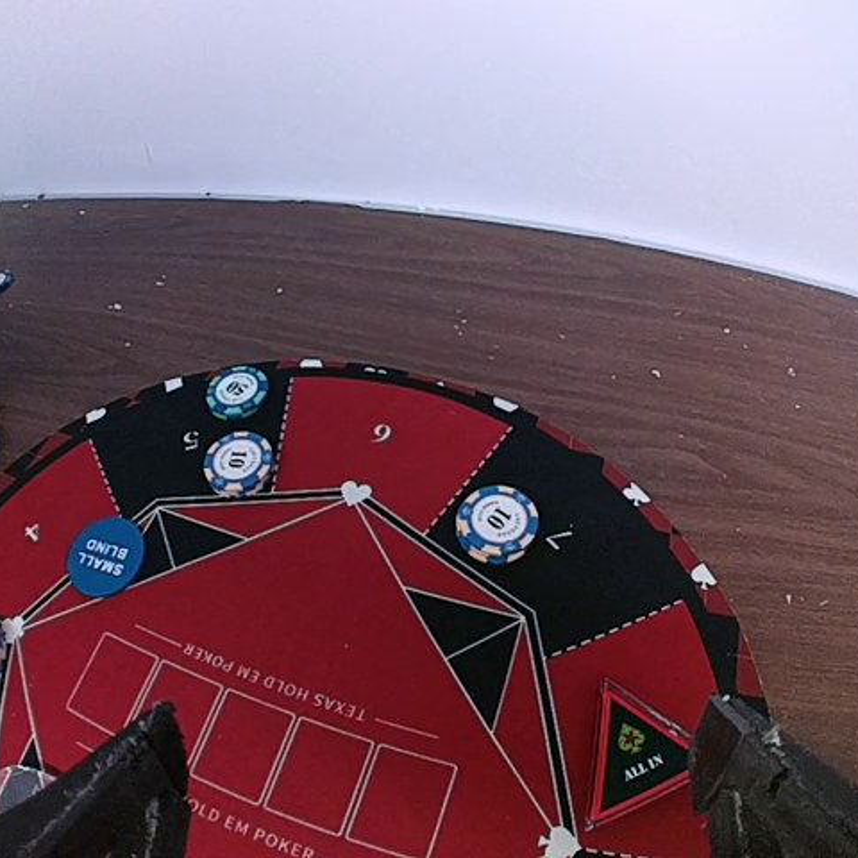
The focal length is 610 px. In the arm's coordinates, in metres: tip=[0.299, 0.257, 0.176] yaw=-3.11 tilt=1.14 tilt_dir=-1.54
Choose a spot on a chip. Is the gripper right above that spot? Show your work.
Chip: pixel (499, 519)
Going straight down, the gripper lands at: (448, 822)
Gap right in the picture: about 0.029 m
Gap up in the picture: about 0.144 m
Picture right, in the arm's axes = (cos(yaw), sin(yaw)) = (cos(-3.11), sin(-3.11)) = (-1.000, -0.032)
Picture up, in the arm's axes = (-sin(yaw), cos(yaw)) = (0.032, -1.000)
Move = gap right * picture right + gap up * picture up = 0.029 * (-1.000, -0.032) + 0.144 * (0.032, -1.000) = (-0.024, -0.145) m
Goal = tip + move = (0.299, 0.257) + (-0.024, -0.145) = (0.275, 0.112) m
Length of the move = sqrt((-0.024)^2 + (-0.145)^2) = 0.147 m
Lined up (within 0.02 m)? 0.147 >= 0.02, so no
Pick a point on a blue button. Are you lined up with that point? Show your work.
Blue button: pixel (106, 558)
Going straight down, the gripper lands at: (448, 822)
Gap right in the picture: about -0.180 m
Gap up in the picture: about 0.120 m
Picture right, in the arm's axes = (cos(yaw), sin(yaw)) = (cos(-3.11), sin(-3.11)) = (-1.000, -0.032)
Picture up, in the arm's axes = (-sin(yaw), cos(yaw)) = (0.032, -1.000)
Move = gap right * picture right + gap up * picture up = -0.180 * (-1.000, -0.032) + 0.120 * (0.032, -1.000) = (0.184, -0.114) m
Goal = tip + move = (0.299, 0.257) + (0.184, -0.114) = (0.483, 0.143) m
Length of the move = sqrt(0.184^2 + (-0.114)^2) = 0.216 m
Lined up (within 0.02 m)? 0.216 >= 0.02, so no
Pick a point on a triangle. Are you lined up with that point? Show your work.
Triangle: pixel (454, 624)
Going straight down, the gripper lands at: (448, 822)
Gap right in the picture: about 0.005 m
Gap up in the picture: about 0.093 m
Picture right, in the arm's axes = (cos(yaw), sin(yaw)) = (cos(-3.11), sin(-3.11)) = (-1.000, -0.032)
Picture up, in the arm's axes = (-sin(yaw), cos(yaw)) = (0.032, -1.000)
Move = gap right * picture right + gap up * picture up = 0.005 * (-1.000, -0.032) + 0.093 * (0.032, -1.000) = (-0.002, -0.093) m
Goal = tip + move = (0.299, 0.257) + (-0.002, -0.093) = (0.297, 0.164) m
Length of the move = sqrt((-0.002)^2 + (-0.093)^2) = 0.093 m
Lined up (within 0.02 m)? 0.093 >= 0.02, so no
